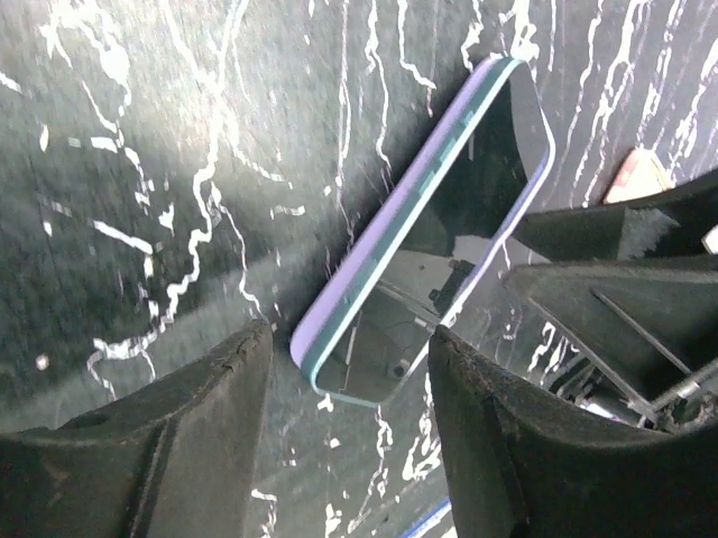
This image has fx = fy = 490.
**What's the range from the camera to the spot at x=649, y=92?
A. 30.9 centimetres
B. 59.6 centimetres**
A. 30.9 centimetres

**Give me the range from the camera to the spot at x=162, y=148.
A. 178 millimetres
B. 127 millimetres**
B. 127 millimetres

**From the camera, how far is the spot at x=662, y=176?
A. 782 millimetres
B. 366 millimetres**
B. 366 millimetres

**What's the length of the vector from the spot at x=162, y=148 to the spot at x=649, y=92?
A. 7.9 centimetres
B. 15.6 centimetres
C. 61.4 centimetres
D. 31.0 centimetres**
D. 31.0 centimetres

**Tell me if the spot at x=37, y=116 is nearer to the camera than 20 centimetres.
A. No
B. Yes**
B. Yes

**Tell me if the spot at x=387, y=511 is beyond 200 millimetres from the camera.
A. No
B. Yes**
B. Yes

